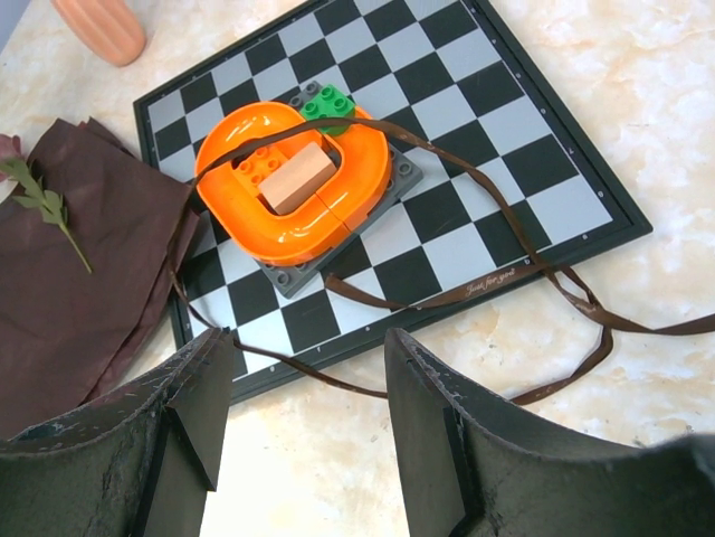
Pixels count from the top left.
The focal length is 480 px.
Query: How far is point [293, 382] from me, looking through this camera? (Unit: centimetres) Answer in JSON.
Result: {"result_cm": 33.9}
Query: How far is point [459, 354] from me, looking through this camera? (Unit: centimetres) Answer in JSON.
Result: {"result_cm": 31.5}
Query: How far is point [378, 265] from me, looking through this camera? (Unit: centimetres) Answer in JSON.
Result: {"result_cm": 32.8}
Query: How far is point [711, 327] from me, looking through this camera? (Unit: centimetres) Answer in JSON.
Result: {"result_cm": 28.3}
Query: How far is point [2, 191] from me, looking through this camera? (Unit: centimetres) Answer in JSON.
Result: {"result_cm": 50.2}
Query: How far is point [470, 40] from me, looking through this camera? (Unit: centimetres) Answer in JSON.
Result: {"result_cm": 36.8}
